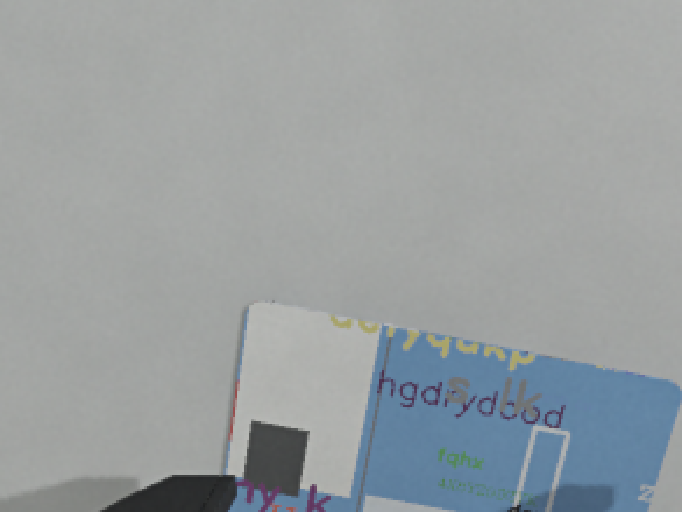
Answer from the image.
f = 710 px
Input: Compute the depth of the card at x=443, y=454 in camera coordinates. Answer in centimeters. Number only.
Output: 14.3
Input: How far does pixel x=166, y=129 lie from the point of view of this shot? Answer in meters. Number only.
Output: 0.137
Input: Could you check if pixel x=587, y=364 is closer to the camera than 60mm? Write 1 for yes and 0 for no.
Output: 0
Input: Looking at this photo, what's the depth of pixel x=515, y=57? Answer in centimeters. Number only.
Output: 12.0
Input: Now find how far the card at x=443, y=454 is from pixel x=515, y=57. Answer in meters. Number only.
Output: 0.079
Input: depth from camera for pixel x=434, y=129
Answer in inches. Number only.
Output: 5.0
